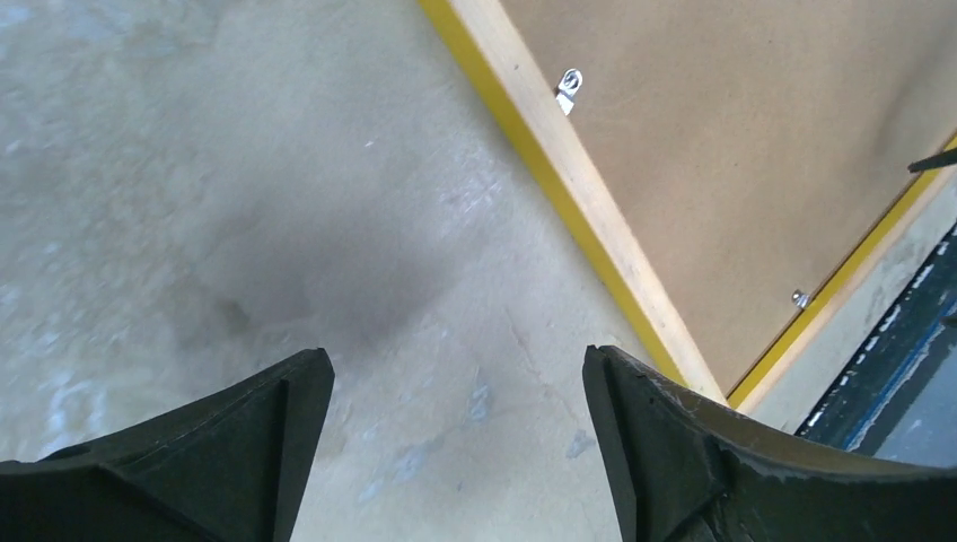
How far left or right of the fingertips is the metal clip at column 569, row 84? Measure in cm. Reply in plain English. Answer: For the fingers to line up with the metal clip at column 569, row 84, the hand should shift 3.9 centimeters to the right.
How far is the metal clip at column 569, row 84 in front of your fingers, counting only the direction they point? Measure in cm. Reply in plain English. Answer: In the pointing direction, the distance still to close between the jaws and the metal clip at column 569, row 84 is 9.3 centimeters.
